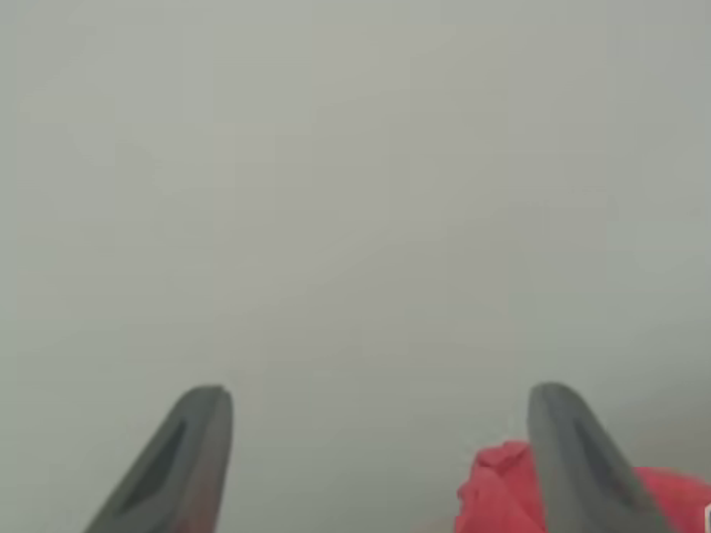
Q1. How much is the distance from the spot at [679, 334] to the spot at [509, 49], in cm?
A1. The distance separating the spot at [679, 334] and the spot at [509, 49] is roughly 31 centimetres.

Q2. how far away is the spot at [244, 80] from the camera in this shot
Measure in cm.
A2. Seen from the camera, the spot at [244, 80] lies at a depth of 46 centimetres.

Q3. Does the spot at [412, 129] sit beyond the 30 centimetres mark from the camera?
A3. yes

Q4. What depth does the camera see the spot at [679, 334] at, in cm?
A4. The distance from the camera to the spot at [679, 334] is 66 centimetres.

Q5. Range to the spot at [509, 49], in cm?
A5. Along the camera's viewing axis, the spot at [509, 49] is 52 centimetres out.

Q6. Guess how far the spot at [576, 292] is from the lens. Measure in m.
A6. The spot at [576, 292] appears at a camera distance of 0.60 metres.

